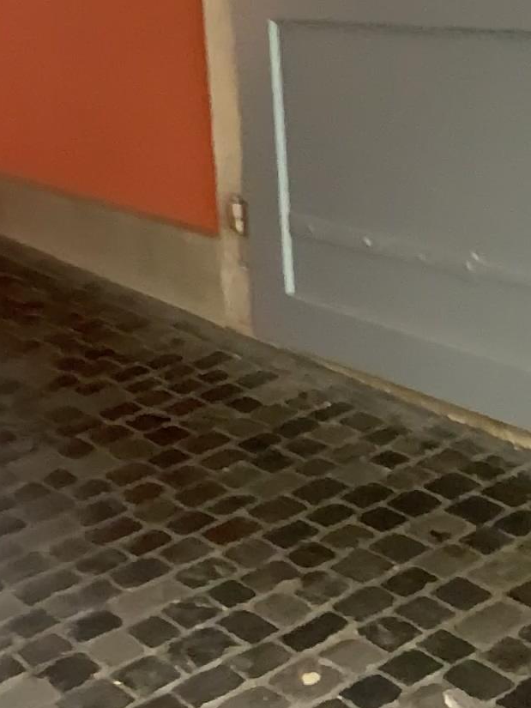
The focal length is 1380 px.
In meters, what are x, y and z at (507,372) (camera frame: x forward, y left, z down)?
(3.04, -0.52, 0.04)

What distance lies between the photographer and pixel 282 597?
256cm

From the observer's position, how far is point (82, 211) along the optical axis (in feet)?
14.0

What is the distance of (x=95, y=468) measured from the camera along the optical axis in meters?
3.06

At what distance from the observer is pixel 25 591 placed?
2.61m

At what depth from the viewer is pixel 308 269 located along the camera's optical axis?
11.4 ft

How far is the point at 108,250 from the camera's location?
13.7ft

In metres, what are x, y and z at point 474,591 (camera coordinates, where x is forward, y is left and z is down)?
(2.56, -0.38, 0.43)

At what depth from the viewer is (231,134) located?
3558mm

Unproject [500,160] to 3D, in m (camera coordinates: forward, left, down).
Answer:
(2.88, -0.48, -0.40)

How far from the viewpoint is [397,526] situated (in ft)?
9.11

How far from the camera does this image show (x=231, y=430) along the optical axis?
10.5 feet
